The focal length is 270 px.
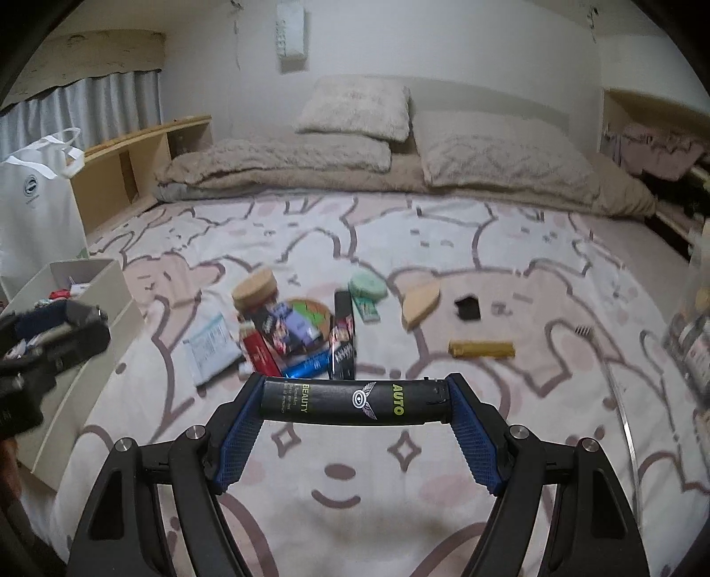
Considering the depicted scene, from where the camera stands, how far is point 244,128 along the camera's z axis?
1004 mm

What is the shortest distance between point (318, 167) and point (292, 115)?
20.45 inches

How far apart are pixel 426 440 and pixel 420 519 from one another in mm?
69

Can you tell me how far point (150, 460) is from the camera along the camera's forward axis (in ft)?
0.180

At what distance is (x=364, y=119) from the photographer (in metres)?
0.752

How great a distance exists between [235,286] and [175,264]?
18.9cm

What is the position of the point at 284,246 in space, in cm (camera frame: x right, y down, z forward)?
(-13.2, -10.8, 48.0)

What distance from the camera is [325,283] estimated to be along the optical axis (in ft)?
1.263

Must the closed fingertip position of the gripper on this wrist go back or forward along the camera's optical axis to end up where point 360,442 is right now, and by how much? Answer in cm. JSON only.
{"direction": "forward", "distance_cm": 7.6}

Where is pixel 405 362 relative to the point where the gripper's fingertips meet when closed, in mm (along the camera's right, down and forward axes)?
(48, 22, 143)

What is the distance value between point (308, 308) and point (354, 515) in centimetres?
23.9

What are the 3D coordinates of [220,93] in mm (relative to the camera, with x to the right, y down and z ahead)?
(-641, -995, 877)

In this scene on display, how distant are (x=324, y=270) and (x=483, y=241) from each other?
31.1 centimetres

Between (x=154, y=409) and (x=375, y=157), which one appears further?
(x=375, y=157)

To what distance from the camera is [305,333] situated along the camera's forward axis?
287 millimetres

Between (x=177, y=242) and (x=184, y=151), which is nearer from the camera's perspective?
(x=177, y=242)

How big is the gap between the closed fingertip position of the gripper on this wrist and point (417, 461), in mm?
115

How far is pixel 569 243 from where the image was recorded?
18.85 inches

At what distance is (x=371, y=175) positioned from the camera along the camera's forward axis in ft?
2.359

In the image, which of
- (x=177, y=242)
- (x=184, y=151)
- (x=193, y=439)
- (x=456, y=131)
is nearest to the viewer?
(x=193, y=439)

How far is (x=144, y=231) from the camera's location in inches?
22.97

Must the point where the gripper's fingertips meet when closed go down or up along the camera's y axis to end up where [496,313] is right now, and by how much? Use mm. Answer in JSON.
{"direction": "up", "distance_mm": 26}

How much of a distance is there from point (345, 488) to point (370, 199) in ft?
1.996

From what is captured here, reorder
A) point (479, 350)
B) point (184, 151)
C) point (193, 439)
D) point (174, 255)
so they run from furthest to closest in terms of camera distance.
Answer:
point (184, 151) > point (174, 255) > point (479, 350) > point (193, 439)

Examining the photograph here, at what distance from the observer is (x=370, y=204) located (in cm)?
61.3

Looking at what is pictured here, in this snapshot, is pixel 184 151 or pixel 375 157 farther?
pixel 184 151

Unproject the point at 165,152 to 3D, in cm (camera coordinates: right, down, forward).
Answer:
(-74.9, -59.8, 74.8)
